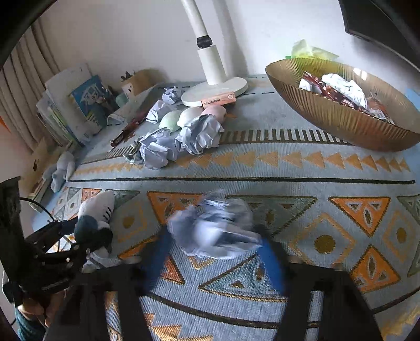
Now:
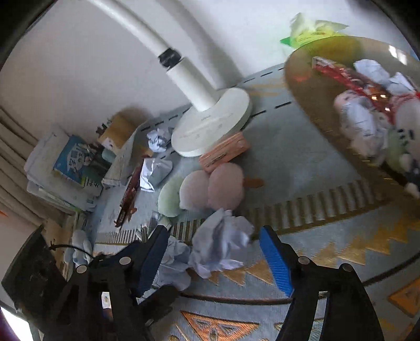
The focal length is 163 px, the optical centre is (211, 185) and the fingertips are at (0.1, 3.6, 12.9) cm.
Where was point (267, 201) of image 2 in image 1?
[237, 128]
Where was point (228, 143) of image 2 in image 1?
[222, 94]
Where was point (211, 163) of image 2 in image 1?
[208, 102]
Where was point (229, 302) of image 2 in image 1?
[191, 179]
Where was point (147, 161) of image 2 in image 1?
[160, 101]
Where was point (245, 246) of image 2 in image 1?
[216, 133]
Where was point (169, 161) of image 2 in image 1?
[175, 108]
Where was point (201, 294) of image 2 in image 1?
[170, 176]
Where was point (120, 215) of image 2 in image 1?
[118, 137]
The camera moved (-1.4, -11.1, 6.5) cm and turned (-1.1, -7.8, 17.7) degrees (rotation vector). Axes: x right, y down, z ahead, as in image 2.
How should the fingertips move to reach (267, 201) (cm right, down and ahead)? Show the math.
In image 1: (237, 128)
Lens distortion: small
Corrected for the turn = (237, 128) rotated by (1.1, 7.8, -17.7) degrees = (240, 114)
Parallax in y = 114 - 201 = -87 px
Pixels from centre = 114 - 185 = -71 px
Depth = (focal length * move down - pixels from centre * move ahead) / parallax = (163 * (-11.1) - (-71) * 6.5) / (-87) = (-1809.3 - (-461.5)) / (-87) = -1347.8 / (-87) = 15.5 cm
Right of the camera ≈ 5.6 cm
Down from the camera ≈ 1.6 cm
Offset = (right, down, depth) - fingertips = (5.6, 1.6, 15.5) - (0.1, 3.6, 12.9) = (5.5, -2.0, 2.6) cm
Would the fingertips close on that exact spot? no
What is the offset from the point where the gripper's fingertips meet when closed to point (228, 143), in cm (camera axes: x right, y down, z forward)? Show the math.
In image 1: (222, 94)
Lens distortion: too large to triangulate
Depth ≈ 16.2 cm
Right of the camera = (x - centre x) * depth / focal length = (228 - 211) * 16.2 / 163 = 1.7 cm
Down from the camera = (y - centre y) * depth / focal length = (143 - 185) * 16.2 / 163 = -4.2 cm
Offset = (right, down, depth) - fingertips = (1.7, -4.2, 16.2) - (0.1, 3.6, 12.9) = (1.6, -7.8, 3.3) cm
Would the fingertips close on that exact spot? no
